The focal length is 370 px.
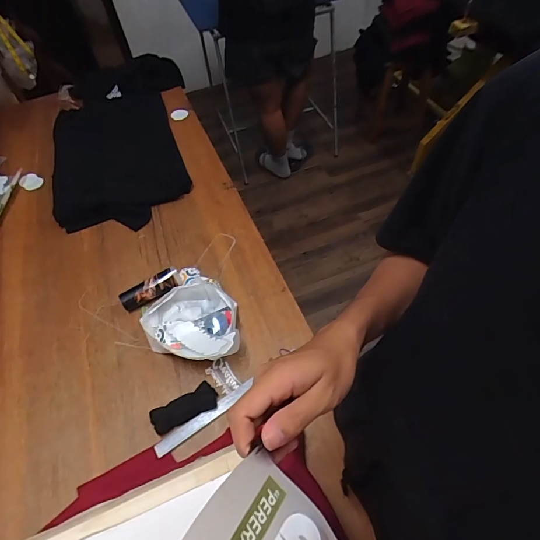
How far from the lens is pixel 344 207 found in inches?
84.23

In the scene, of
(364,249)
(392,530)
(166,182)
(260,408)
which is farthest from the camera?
(364,249)

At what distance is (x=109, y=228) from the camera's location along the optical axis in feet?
3.30

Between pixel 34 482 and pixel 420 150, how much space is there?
2.17 m

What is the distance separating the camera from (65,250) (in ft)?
3.14

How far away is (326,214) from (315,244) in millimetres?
247

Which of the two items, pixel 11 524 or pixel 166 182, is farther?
pixel 166 182

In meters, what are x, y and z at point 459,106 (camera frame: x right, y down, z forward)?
(1.003, -0.867, 1.945)

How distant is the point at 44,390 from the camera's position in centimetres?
77.2

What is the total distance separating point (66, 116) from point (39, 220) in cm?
45.2

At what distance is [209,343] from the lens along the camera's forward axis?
775 millimetres

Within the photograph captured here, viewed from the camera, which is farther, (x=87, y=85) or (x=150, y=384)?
(x=87, y=85)

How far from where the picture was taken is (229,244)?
0.96 meters

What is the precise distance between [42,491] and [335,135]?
7.597 ft

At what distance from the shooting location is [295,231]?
2.00m

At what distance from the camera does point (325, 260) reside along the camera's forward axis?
1.87 metres

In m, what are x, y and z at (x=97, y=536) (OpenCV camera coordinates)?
(-0.229, 0.353, 0.486)

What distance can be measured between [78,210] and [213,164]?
41.3cm

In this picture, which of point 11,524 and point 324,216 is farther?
point 324,216

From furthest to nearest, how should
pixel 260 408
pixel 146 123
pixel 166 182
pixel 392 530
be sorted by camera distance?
pixel 166 182 > pixel 146 123 > pixel 392 530 > pixel 260 408

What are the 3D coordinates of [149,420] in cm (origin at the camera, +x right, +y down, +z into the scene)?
(-23.5, 29.3, 71.6)

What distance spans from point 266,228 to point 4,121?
3.965ft

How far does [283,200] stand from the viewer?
2124mm
